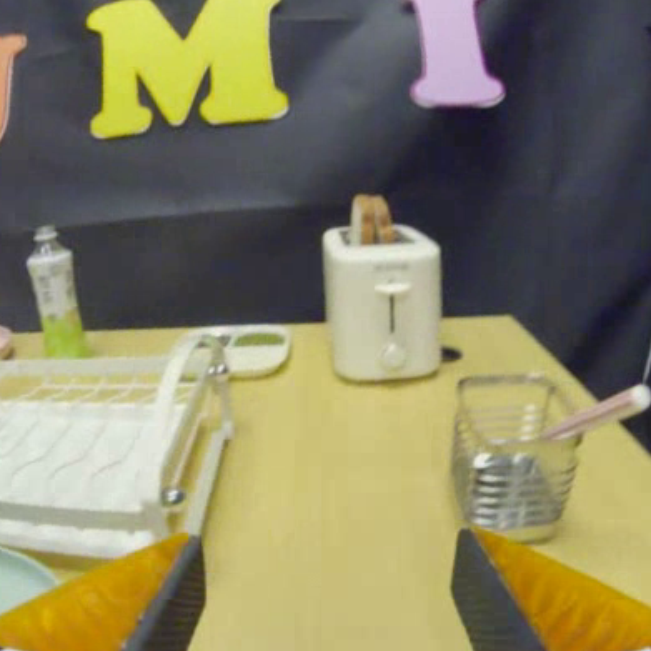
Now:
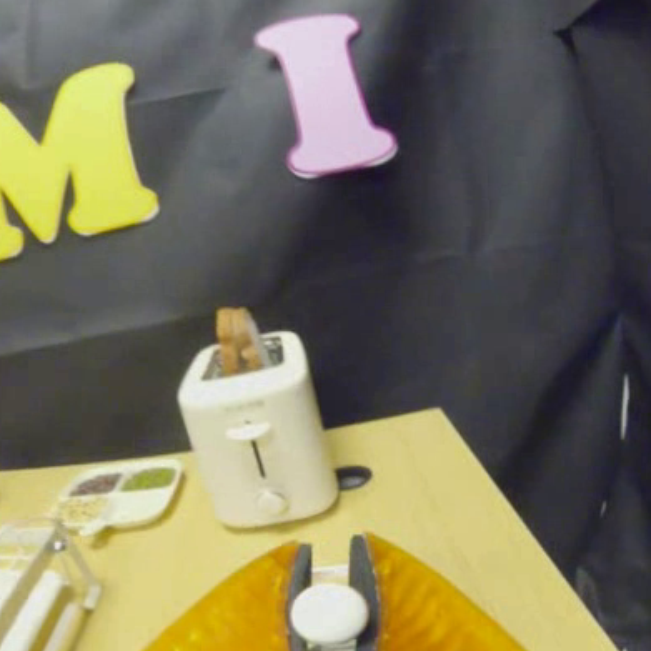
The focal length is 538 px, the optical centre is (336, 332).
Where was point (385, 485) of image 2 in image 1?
[471, 366]
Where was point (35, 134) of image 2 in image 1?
[180, 30]
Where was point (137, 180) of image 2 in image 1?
[272, 83]
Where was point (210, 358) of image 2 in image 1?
[339, 236]
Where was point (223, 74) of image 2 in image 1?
[361, 8]
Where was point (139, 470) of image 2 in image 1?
[245, 333]
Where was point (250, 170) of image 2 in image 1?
[374, 92]
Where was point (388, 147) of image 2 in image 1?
[498, 94]
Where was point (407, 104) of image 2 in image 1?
[515, 62]
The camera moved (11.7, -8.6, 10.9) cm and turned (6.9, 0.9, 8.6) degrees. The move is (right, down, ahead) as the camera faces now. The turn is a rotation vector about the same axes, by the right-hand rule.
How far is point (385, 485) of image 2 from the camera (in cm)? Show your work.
In image 1: (471, 366)
Lens distortion: too large to triangulate
Depth: about 55.1 cm
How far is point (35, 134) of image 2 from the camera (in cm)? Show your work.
In image 1: (180, 30)
Lens distortion: too large to triangulate
Depth: about 68.1 cm
